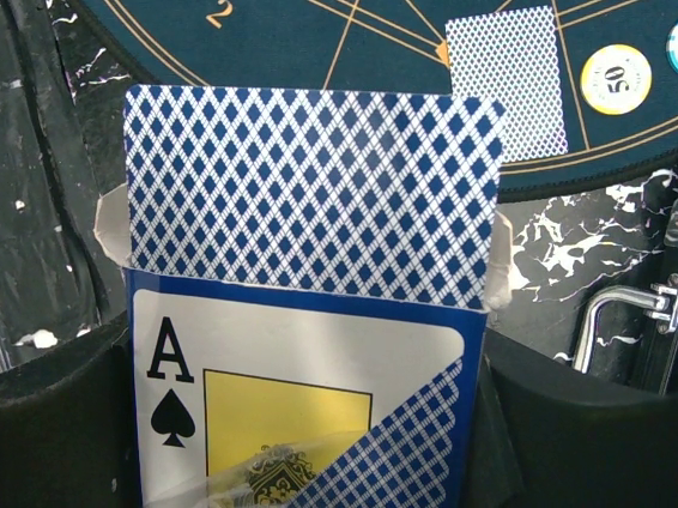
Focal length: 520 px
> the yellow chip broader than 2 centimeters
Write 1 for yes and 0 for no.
1
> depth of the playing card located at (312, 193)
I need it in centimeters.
8.2 centimeters
